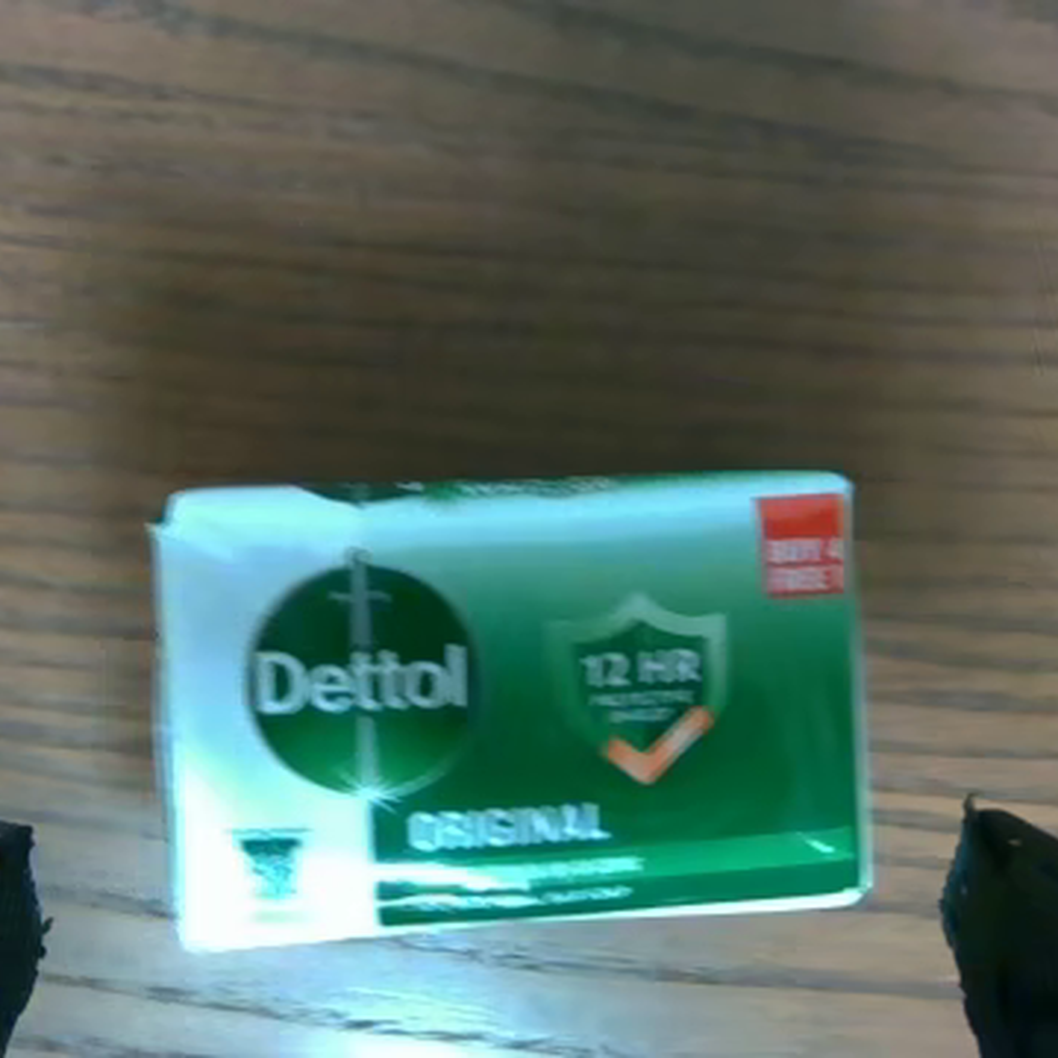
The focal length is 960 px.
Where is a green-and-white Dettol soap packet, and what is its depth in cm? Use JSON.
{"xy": [515, 709], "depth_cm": 11.2}
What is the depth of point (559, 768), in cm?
11.3
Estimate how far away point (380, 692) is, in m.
0.112
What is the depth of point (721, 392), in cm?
14.2
